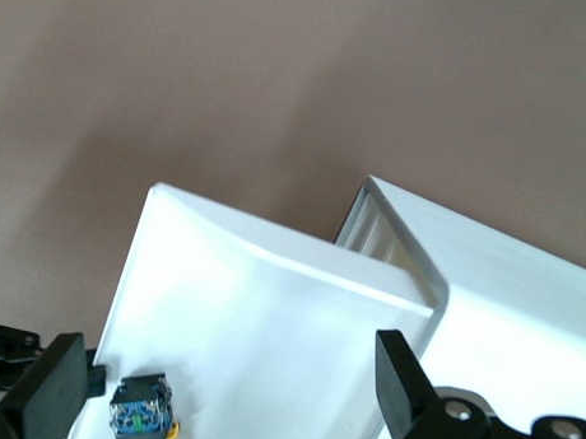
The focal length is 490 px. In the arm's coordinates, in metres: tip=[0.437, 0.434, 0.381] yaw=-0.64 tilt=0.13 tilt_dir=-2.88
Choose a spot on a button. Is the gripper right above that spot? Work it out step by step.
Button: pixel (142, 419)
Spot straight below the gripper: (276, 140)
Gap right in the image ≈ -0.078 m
Gap up in the image ≈ -0.141 m
Image right, in the arm's axes = (cos(yaw), sin(yaw)) = (cos(-0.64), sin(-0.64)) = (0.802, -0.597)
Image up, in the arm's axes = (-sin(yaw), cos(yaw)) = (0.597, 0.802)
Move = gap right × image right + gap up × image up = -0.078 × (0.802, -0.597) + (-0.141) × (0.597, 0.802) = (-0.147, -0.067) m
Goal = tip + move = (0.437, 0.434) + (-0.147, -0.067) = (0.290, 0.367) m
Distance to move = √((-0.147)² + (-0.067)²) = 0.162 m
Lined up (within 0.02 m)? 0.162 ≥ 0.02, so no
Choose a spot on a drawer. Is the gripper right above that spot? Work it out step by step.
Drawer: pixel (261, 298)
Spot straight below the gripper: (276, 140)
Gap right in the image ≈ -0.001 m
Gap up in the image ≈ -0.063 m
Image right, in the arm's axes = (cos(yaw), sin(yaw)) = (cos(-0.64), sin(-0.64)) = (0.802, -0.597)
Image up, in the arm's axes = (-sin(yaw), cos(yaw)) = (0.597, 0.802)
Move = gap right × image right + gap up × image up = -0.001 × (0.802, -0.597) + (-0.063) × (0.597, 0.802) = (-0.038, -0.050) m
Goal = tip + move = (0.437, 0.434) + (-0.038, -0.050) = (0.399, 0.384) m
Distance to move = √((-0.038)² + (-0.050)²) = 0.063 m
Lined up (within 0.02 m)? 0.063 ≥ 0.02, so no
